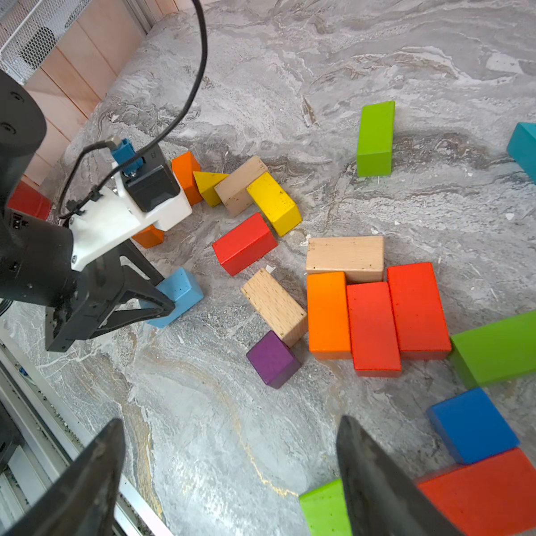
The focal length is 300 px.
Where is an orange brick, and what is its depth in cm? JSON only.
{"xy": [326, 285], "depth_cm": 24.1}
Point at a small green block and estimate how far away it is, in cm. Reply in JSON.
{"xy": [323, 503], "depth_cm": 18.8}
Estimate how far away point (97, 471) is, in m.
0.07
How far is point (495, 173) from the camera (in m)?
0.25
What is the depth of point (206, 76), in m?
0.52
